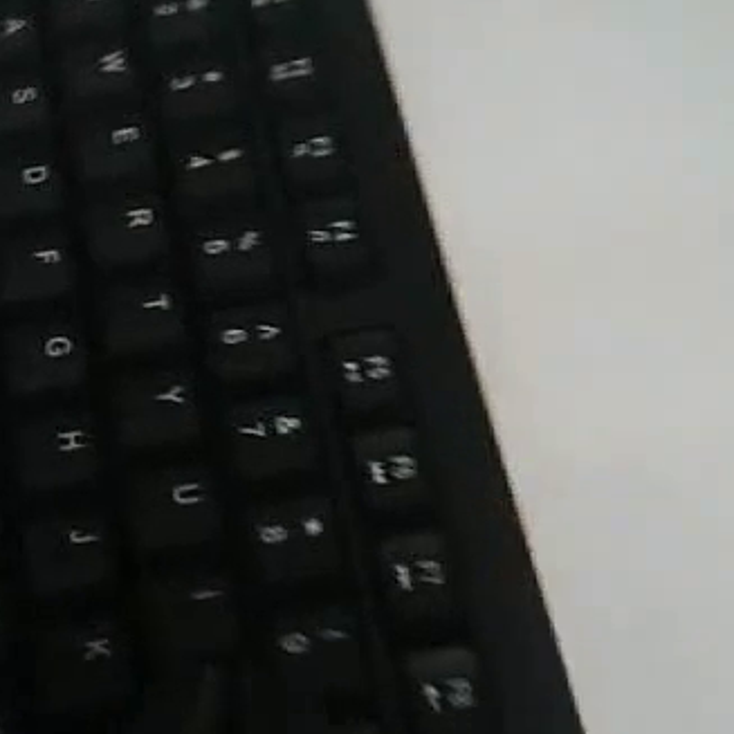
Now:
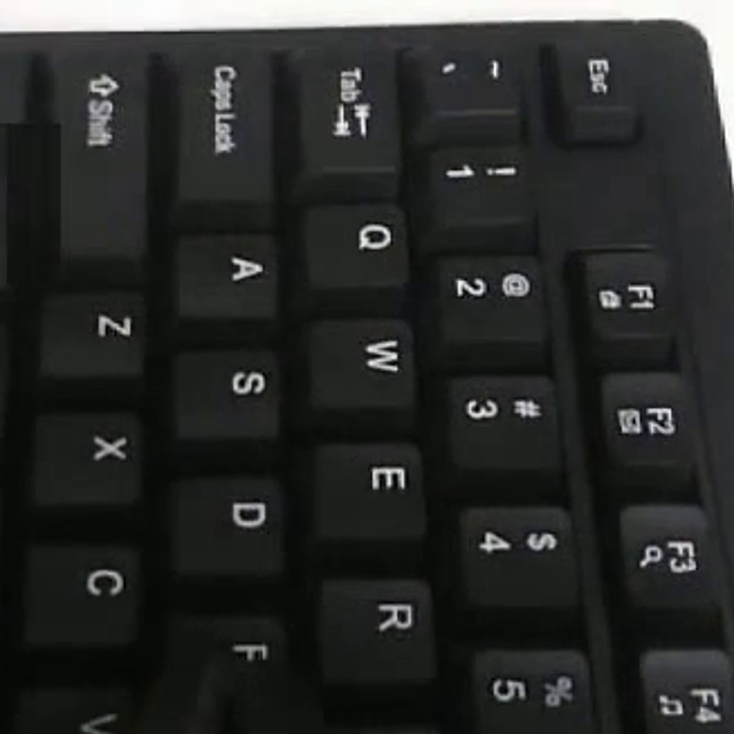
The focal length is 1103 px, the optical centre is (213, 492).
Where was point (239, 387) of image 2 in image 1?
[24, 96]
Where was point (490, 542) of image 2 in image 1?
[202, 160]
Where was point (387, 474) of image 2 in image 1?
[130, 132]
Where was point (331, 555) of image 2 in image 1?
[97, 188]
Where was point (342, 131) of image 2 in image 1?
out of view
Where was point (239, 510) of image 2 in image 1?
[32, 172]
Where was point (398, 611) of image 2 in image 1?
[145, 214]
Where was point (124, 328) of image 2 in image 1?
out of view
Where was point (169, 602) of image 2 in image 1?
out of view
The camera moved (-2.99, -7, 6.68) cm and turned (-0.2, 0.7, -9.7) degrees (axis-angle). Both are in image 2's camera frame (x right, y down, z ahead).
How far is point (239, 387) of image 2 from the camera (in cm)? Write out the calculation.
In image 1: (24, 96)
Lens distortion: small
With the camera's turn undone = (24, 96) rotated by (0.2, -0.7, 9.7) degrees = (80, 64)
Disparity in y = 64 - 387 = -323 px
Pixels from centre = 64 - 492 = -428 px
Depth = (focal length × move down - pixels from centre × move ahead) / disparity = (1103 × (-7) - (-428) × 6.68) / (-323) = (-7721 - (-2859.04)) / (-323) = -4861.96 / (-323) = 15.1 cm
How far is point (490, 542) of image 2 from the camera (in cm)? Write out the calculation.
In image 1: (202, 160)
Lens distortion: small
With the camera's turn undone = (202, 160) rotated by (0.2, -0.7, 9.7) degrees = (245, 158)
Disparity in y = 158 - 542 = -384 px
Pixels from centre = 158 - 492 = -334 px
Depth = (focal length × move down - pixels from centre × move ahead) / disparity = (1103 × (-7) - (-334) × 6.68) / (-384) = (-7721 - (-2231.12)) / (-384) = -5489.88 / (-384) = 14.3 cm
